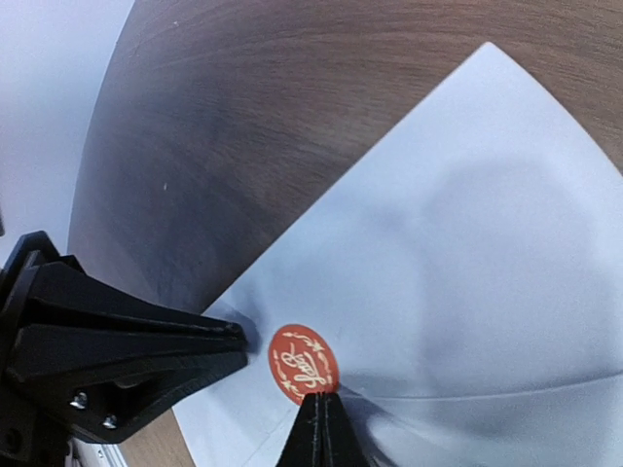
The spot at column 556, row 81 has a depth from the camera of 2.4 in.
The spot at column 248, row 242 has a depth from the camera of 5.0 in.
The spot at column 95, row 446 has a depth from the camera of 12.2 in.
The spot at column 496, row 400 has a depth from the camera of 2.6 in.
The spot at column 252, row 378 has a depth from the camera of 4.7 in.
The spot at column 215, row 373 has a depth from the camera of 4.2 in.
